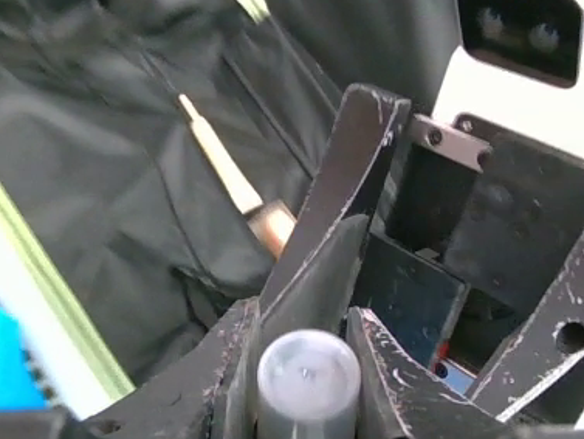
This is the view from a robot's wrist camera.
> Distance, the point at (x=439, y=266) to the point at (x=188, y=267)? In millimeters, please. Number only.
325
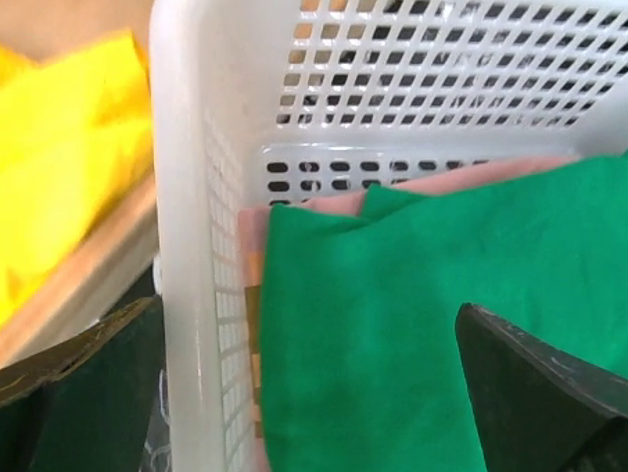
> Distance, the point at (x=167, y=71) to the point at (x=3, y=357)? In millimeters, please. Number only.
199
